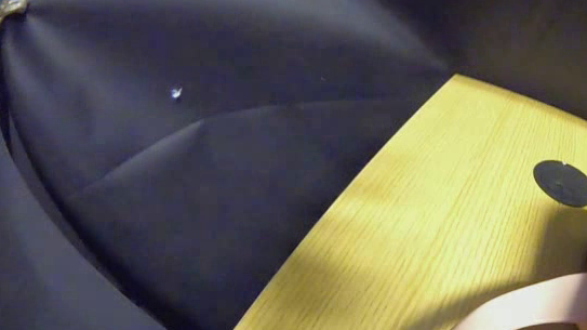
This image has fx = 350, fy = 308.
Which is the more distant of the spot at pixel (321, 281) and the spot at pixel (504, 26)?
spot at pixel (504, 26)

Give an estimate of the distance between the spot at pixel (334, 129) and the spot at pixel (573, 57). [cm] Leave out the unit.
26.1

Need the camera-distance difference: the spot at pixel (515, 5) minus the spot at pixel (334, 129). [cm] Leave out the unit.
-15.6

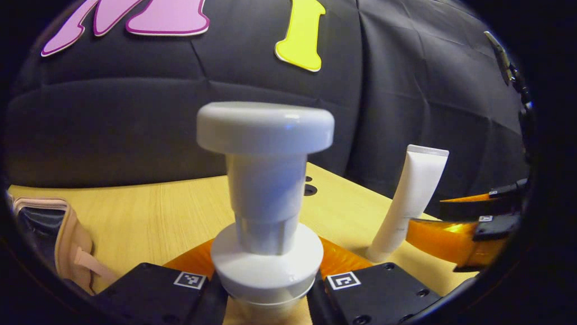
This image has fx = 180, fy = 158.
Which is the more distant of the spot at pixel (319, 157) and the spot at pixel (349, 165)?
spot at pixel (349, 165)

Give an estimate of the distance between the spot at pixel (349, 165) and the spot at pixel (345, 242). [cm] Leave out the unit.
55.3

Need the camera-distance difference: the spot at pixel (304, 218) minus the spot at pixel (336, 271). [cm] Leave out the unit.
21.9

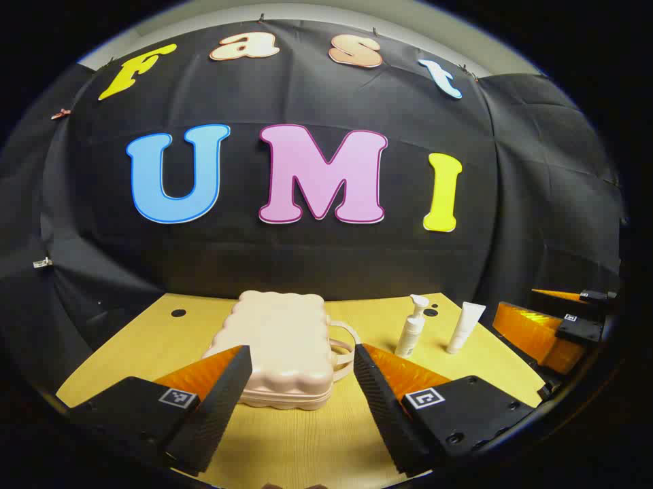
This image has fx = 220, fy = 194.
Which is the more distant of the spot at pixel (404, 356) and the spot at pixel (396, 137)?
spot at pixel (396, 137)

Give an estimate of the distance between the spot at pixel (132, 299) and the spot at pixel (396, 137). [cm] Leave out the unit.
116.6

